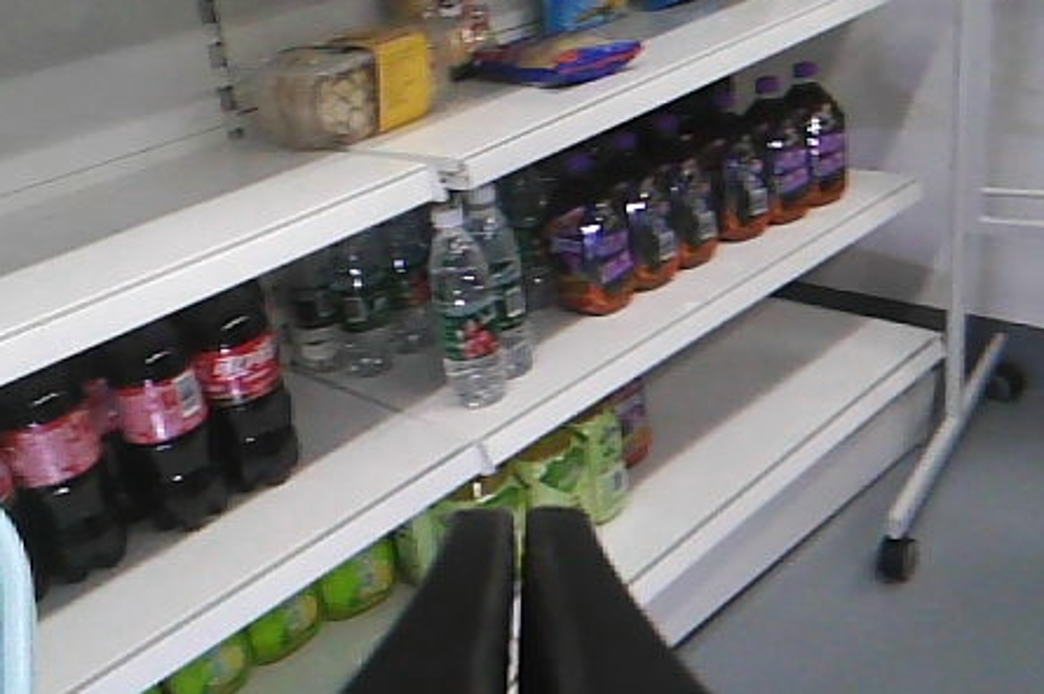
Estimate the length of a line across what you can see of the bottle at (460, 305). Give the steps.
Actual span ≈ 5.8 cm
Edge pixels: (434, 310), (494, 301)
Apparent span = √((494 - 434)² + (310 - 301)²) = 61 px
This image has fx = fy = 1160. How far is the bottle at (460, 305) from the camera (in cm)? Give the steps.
Distance from the camera = focal length · actual span / apparent span = 1160 · 5.8 / 61 = 110.3 cm
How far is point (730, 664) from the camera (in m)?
1.385
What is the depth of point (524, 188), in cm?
132.5
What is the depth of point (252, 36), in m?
1.272
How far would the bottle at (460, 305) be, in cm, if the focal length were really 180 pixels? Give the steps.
Distance from the camera = focal length · actual span / apparent span = 180 · 5.8 / 61 = 17.1 cm
